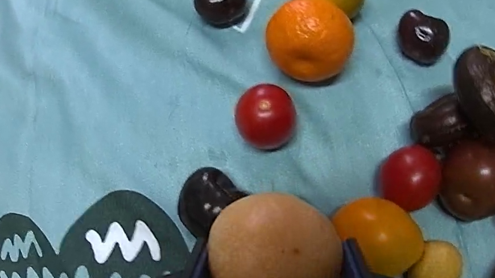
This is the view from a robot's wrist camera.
larger camera distance the red tomato seen at (267, 115) or the tan round fruit seen at (273, 247): The red tomato
the red tomato seen at (267, 115) real width: 2.8 cm
distance the tan round fruit seen at (273, 247) to the orange tomato seen at (387, 233): 5.6 cm
the orange tomato seen at (387, 233) depth: 13.3 cm
